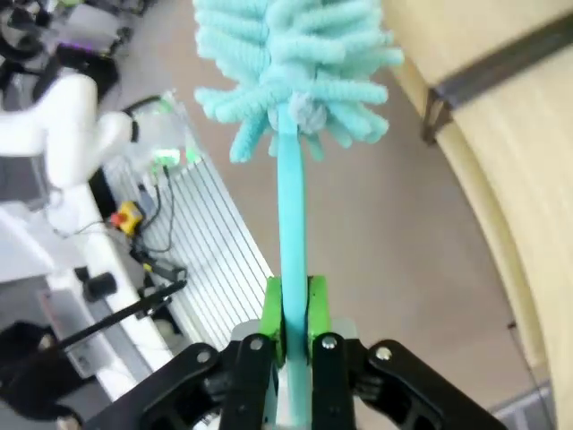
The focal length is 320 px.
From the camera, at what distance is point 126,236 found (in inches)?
39.68

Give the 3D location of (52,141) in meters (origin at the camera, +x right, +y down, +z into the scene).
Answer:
(-0.503, -0.173, 0.553)

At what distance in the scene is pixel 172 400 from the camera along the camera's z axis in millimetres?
85

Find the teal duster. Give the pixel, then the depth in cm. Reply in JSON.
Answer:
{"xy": [292, 215], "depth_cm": 11.7}

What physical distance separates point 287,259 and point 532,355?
480mm

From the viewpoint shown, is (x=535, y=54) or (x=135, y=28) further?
(x=135, y=28)

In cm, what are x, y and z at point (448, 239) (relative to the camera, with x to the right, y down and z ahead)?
(29.6, 3.3, 53.6)

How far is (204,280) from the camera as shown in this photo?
0.94 metres

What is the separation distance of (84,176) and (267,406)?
0.73 m

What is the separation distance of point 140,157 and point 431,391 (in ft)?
2.92

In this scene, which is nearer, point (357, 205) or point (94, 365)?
point (357, 205)

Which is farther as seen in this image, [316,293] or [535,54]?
[535,54]

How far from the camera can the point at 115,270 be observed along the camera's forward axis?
3.133 feet

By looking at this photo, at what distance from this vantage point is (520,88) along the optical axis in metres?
0.19

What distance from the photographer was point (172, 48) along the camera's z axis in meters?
0.70

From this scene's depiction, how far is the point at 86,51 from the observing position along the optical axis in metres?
1.72

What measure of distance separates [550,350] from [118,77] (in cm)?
255.0

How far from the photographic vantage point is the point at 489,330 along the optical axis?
20.58 inches
